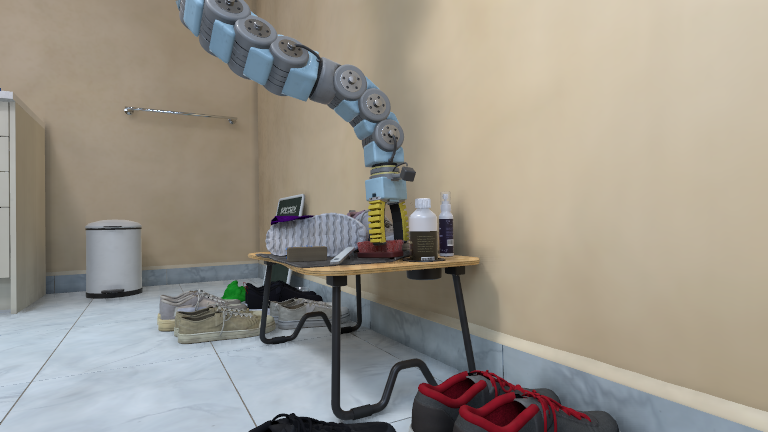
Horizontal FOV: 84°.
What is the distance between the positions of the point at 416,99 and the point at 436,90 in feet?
0.305

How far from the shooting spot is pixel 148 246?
2.520 metres

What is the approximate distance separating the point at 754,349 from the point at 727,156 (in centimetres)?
24.1

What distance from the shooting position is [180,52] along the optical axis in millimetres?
2625

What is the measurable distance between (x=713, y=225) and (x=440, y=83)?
687 mm

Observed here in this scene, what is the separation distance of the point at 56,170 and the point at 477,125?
7.889ft

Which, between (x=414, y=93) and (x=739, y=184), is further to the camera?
(x=414, y=93)

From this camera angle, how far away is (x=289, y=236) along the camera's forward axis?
1.042 m

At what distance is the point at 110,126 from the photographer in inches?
96.10

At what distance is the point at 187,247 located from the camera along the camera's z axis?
8.601 ft

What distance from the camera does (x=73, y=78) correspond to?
7.749ft

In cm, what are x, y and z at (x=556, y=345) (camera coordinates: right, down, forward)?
(31.4, 23.6, 77.9)

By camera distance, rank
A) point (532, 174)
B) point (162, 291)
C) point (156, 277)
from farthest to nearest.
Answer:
point (156, 277), point (162, 291), point (532, 174)

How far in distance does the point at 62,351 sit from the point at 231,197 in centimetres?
161.7

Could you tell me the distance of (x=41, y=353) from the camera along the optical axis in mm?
1202

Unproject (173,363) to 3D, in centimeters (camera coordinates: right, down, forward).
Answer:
(-53.9, 37.7, 109.4)

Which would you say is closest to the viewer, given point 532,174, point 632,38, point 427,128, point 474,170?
point 632,38

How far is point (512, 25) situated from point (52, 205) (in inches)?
99.38

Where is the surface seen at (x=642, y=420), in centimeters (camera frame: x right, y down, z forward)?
(38.2, 30.2, 63.2)

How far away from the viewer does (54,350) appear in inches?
48.55

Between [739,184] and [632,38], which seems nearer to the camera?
[739,184]

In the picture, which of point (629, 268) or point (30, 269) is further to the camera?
point (30, 269)

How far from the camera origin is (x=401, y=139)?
0.903 metres
